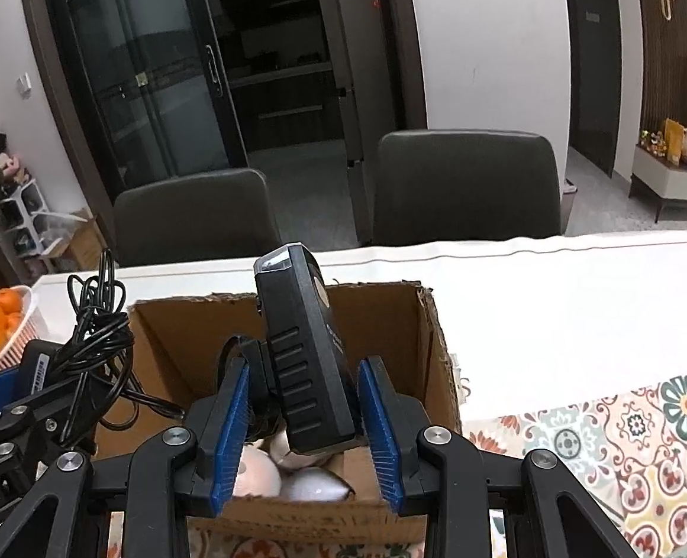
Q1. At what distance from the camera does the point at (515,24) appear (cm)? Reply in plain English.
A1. 92 cm.

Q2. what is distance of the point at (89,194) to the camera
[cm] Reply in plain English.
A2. Looks like 139 cm.

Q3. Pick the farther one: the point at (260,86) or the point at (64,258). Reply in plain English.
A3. The point at (260,86), I'd say.

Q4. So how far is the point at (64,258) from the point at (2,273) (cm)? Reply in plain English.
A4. About 48 cm apart.

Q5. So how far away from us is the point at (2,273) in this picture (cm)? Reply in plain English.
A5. It's roughly 131 cm from the lens.

